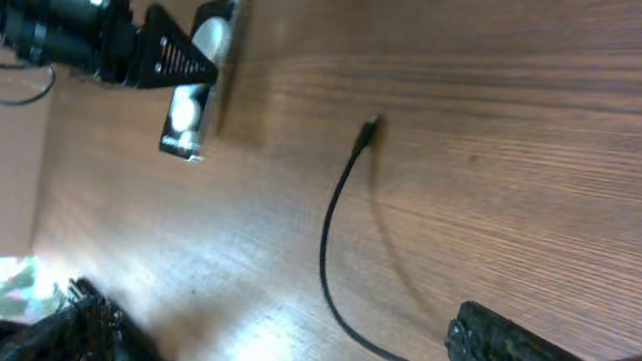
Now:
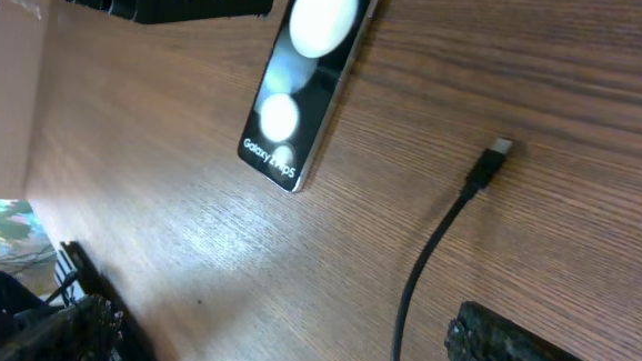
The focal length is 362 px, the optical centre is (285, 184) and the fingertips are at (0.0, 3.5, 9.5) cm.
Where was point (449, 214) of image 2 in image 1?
[347, 167]
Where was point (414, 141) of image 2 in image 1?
[326, 129]
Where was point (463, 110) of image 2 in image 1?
[352, 103]
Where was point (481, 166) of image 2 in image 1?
[362, 133]
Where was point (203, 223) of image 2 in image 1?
[192, 228]
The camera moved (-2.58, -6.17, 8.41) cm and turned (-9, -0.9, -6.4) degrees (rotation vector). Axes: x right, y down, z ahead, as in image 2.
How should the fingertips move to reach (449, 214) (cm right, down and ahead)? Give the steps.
Same point in image 1: (347, 167)
Lens distortion: small
With the camera's turn undone = (347, 167) rotated by (9, 0.9, 6.4) degrees = (359, 117)
Disparity in y = 117 − 214 = -97 px
Pixels from centre = 117 − 184 = -67 px
Depth = (focal length × move down − pixels from centre × move ahead) / disparity = (362 × (-6.17) − (-67) × 8.41) / (-97) = (-2233.54 − (-563.47)) / (-97) = -1670.07 / (-97) = 17.2 cm
Right of the camera = (x − centre x) × depth / focal length = (449 − 285) × 17.2 / 362 = 7.8 cm
Down from the camera = (y − centre y) × depth / focal length = (214 − 184) × 17.2 / 362 = 1.4 cm
From the fingertips = (right, down, depth) − fingertips = (7.8, 1.4, 17.2) − (0.0, 3.5, 9.5) = (7.8, -2.1, 7.7) cm
If I closed now, would that point be between the fingertips? no
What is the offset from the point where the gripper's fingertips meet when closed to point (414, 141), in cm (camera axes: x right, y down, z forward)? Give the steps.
Same point in image 1: (326, 129)
Lens distortion: small
With the camera's turn undone = (326, 129) rotated by (9, 0.9, 6.4) degrees = (343, 74)
Disparity in x = 343 − 414 = -71 px
Pixels from centre = 343 − 285 = 58 px
Depth = (focal length × move right − pixels from centre × move ahead) / disparity = (362 × (-2.58) − 58 × 8.41) / (-71) = (-933.96 − 487.78) / (-71) = -1421.74 / (-71) = 20.0 cm
Right of the camera = (x − centre x) × depth / focal length = (414 − 285) × 20.0 / 362 = 7.1 cm
Down from the camera = (y − centre y) × depth / focal length = (141 − 184) × 20.0 / 362 = -2.4 cm
From the fingertips = (right, down, depth) − fingertips = (7.1, -2.4, 20.0) − (0.0, 3.5, 9.5) = (7.1, -5.9, 10.5) cm
If I closed now, would that point be between the fingertips? no
